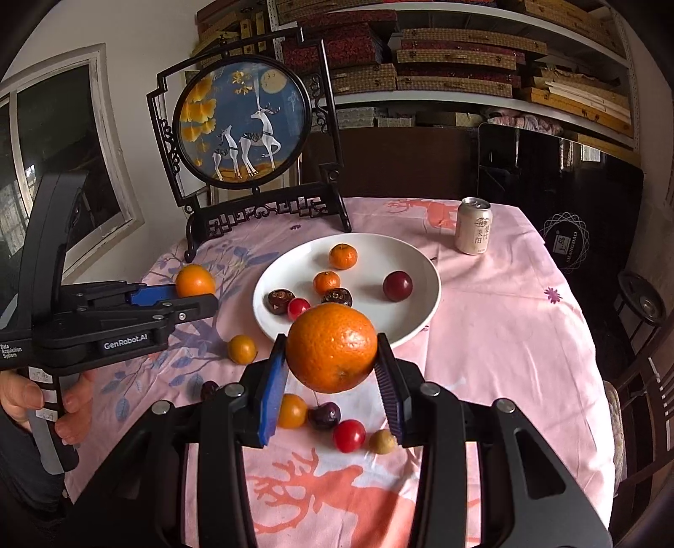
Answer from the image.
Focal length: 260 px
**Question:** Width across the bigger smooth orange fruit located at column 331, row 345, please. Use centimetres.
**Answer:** I'd put it at 3.7 centimetres.

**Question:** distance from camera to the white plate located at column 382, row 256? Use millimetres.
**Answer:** The camera is 419 millimetres from the white plate located at column 382, row 256.

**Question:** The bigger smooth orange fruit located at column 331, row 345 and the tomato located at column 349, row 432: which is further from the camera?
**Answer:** The tomato, it's more distant.

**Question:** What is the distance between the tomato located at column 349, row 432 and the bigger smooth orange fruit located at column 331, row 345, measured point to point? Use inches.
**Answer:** About 5.7 inches, straight-line.

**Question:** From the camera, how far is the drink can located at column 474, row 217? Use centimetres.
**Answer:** Depth: 37.3 centimetres.

